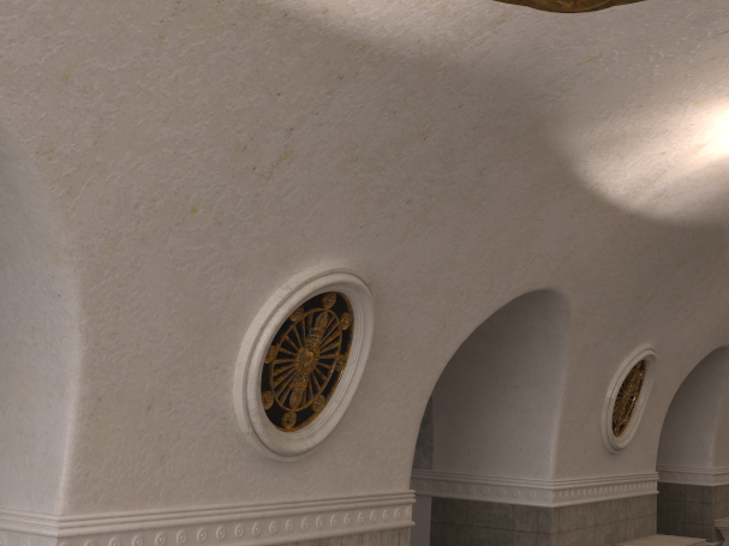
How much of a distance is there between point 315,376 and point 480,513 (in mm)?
4104

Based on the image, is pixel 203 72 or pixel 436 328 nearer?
pixel 203 72

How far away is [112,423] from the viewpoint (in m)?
5.26

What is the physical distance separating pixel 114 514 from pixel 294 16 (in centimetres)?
256

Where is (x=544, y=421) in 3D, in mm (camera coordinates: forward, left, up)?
(10125, -1718, -1418)

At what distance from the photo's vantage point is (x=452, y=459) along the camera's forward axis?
10.6 metres

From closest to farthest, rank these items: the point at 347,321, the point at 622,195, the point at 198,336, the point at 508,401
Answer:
the point at 198,336 → the point at 347,321 → the point at 622,195 → the point at 508,401

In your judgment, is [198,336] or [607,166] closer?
[198,336]

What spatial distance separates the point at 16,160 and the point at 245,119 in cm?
112

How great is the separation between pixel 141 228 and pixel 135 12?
1.15 meters

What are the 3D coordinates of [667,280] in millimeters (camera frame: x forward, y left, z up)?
(10505, -3017, -72)

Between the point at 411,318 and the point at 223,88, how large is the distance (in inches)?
114

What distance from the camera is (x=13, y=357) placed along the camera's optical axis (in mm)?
5224

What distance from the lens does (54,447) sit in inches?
201

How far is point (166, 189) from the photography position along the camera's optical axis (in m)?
5.00

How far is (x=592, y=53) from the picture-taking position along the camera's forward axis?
596 cm

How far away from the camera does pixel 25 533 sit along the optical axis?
5.11 metres

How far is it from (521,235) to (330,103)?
9.26ft

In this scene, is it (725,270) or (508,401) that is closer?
(508,401)

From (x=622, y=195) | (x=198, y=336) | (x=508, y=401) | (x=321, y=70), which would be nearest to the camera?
(x=321, y=70)

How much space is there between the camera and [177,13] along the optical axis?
433 cm

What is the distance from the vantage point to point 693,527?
49.5 ft

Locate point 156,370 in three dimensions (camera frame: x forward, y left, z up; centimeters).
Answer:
(544, 105, -49)
